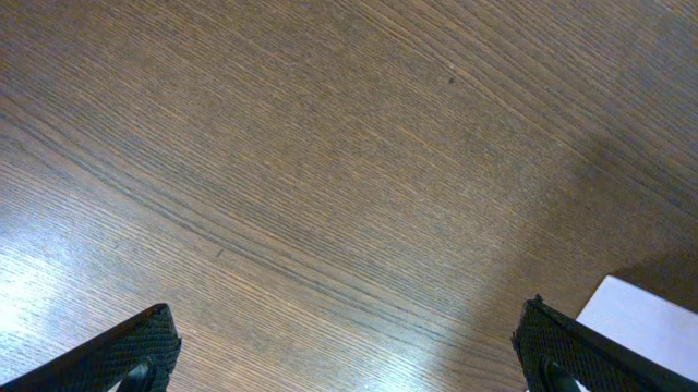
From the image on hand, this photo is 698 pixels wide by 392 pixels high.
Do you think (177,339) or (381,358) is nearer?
(177,339)

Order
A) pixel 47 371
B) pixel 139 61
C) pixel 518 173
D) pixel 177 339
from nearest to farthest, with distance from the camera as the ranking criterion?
pixel 47 371
pixel 177 339
pixel 139 61
pixel 518 173

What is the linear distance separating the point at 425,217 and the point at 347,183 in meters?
0.06

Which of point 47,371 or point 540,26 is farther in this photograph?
point 540,26

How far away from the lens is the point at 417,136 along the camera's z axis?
0.22 metres

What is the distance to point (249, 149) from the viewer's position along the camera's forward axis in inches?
8.44

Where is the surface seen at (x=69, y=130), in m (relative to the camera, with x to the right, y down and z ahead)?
(-0.164, -0.039, 0.204)

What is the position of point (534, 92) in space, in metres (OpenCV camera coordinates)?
(0.117, -0.067, 0.224)

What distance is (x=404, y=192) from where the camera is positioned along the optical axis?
0.741 ft

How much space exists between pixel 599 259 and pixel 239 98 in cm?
26.2

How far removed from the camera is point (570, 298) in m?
0.25

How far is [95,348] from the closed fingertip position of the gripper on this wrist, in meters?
0.06

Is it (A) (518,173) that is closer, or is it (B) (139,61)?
(B) (139,61)

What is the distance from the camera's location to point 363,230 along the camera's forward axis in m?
0.23

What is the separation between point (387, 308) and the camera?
0.774 ft

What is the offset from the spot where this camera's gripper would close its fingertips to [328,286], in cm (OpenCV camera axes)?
(-1.3, 2.5, 13.5)

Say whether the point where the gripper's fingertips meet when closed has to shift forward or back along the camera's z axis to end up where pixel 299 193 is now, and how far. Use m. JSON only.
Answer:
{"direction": "forward", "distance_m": 0.125}

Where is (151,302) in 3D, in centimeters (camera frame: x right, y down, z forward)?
(-12.6, 6.7, 22.2)

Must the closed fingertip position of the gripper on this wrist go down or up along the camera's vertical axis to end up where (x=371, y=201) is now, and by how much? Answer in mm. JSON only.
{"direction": "up", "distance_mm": 30}

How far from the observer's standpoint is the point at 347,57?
0.21m

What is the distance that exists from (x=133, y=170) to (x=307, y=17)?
0.14 m

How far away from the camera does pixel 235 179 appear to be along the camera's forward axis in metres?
0.22

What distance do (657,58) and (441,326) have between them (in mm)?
226

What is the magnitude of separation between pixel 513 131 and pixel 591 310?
0.14 m

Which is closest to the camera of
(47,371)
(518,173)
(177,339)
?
(47,371)

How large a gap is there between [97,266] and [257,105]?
140 mm

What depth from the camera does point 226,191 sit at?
0.22 meters
